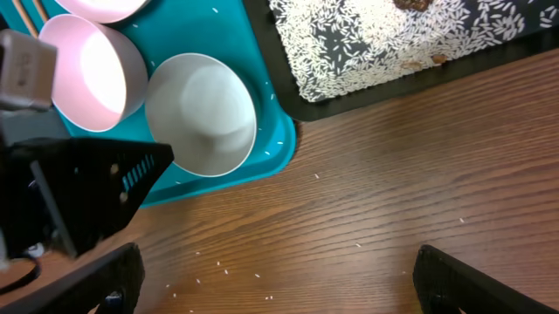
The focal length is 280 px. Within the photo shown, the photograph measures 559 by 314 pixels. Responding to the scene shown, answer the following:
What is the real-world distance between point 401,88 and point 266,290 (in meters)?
0.311

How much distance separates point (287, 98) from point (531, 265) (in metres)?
0.284

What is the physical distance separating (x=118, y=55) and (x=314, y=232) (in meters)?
0.279

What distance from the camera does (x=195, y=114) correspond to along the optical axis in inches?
12.45

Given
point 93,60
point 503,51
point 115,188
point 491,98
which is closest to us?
point 115,188

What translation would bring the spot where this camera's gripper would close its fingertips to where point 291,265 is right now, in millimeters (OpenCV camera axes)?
(18, 105, 267)

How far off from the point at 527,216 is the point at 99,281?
331mm

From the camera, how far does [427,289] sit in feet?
0.284

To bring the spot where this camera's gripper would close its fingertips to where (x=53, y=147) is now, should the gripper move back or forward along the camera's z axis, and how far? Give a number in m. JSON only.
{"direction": "forward", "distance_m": 0.058}

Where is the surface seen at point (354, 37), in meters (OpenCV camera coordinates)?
(0.067, -0.102, 0.245)

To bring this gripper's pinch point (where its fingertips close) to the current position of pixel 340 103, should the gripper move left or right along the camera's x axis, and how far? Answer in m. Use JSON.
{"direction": "right", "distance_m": 0.058}

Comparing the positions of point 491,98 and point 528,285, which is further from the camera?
point 528,285

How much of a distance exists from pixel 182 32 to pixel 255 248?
26.9cm

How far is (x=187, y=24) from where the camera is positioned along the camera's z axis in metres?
0.287

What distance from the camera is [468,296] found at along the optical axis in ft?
0.225

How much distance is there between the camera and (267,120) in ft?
0.975

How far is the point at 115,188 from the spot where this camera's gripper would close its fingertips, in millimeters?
141

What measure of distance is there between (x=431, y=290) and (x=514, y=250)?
0.265 m

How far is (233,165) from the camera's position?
0.281m

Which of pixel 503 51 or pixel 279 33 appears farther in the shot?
pixel 279 33

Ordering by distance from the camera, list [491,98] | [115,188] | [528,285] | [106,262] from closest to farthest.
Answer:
[106,262]
[115,188]
[491,98]
[528,285]

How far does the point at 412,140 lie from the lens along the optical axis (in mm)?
264

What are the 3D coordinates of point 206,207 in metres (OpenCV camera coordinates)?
(-0.092, 0.067, 0.371)

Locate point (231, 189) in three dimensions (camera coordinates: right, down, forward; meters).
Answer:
(-0.055, 0.042, 0.348)

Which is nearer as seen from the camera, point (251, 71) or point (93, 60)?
point (251, 71)

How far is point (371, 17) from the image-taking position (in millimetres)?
235

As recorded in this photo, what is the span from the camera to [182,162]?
0.968ft
